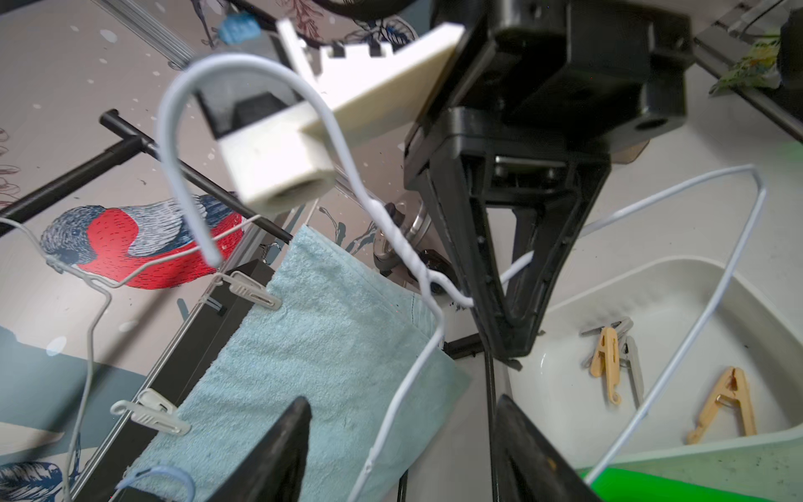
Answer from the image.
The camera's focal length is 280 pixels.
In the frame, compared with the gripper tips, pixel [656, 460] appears lower.
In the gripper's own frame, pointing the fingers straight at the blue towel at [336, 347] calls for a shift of 8.1 cm left and 18.3 cm down.
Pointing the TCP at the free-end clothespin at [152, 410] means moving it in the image down.
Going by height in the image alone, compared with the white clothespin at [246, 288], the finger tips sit lower.
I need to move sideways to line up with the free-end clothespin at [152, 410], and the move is 23.9 cm left.
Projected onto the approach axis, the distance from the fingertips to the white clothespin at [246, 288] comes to 18.2 cm.
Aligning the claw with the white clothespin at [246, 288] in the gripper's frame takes 15.9 cm left and 8.2 cm down.
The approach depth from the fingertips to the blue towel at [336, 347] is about 20.3 cm.
